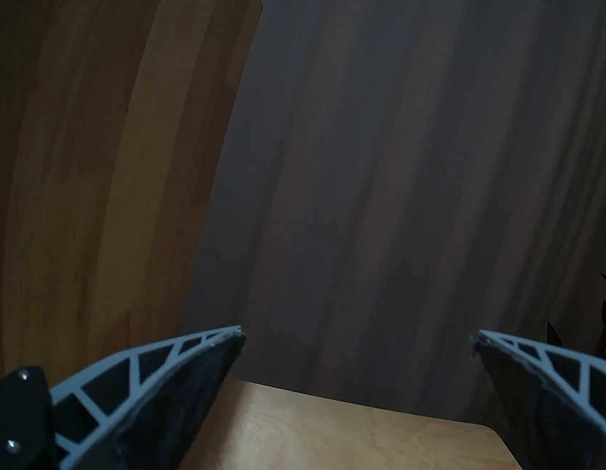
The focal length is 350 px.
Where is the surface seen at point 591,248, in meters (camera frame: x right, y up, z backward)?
(0.830, -0.042, -0.863)

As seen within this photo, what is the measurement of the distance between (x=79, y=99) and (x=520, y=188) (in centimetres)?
98.5

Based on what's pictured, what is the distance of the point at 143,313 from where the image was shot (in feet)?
0.986

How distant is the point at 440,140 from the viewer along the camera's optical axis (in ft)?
2.855

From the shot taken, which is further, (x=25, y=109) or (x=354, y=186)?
(x=354, y=186)

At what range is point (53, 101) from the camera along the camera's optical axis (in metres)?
0.128

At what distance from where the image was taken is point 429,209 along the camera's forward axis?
0.894 metres

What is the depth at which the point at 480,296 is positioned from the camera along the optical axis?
35.56 inches

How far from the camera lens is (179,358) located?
0.282 feet

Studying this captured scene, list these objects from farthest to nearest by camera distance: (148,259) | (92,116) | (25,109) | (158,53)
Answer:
(148,259), (158,53), (92,116), (25,109)

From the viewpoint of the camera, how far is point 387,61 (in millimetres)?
859

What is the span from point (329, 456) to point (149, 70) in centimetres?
34.0

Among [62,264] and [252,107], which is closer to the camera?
[62,264]

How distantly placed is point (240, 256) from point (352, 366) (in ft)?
1.423

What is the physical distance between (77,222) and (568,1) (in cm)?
123.6

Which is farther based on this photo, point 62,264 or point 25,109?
point 62,264

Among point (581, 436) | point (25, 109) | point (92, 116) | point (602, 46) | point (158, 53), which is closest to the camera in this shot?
point (581, 436)

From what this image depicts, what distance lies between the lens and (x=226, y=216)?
3.068ft

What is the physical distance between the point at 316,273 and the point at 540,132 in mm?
718

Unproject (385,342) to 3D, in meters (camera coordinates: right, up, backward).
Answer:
(0.223, -0.299, -0.949)

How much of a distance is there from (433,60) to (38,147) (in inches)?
36.84

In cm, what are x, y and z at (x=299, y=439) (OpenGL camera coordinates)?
(-0.7, -19.9, -33.2)

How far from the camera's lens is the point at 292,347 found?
3.190 feet
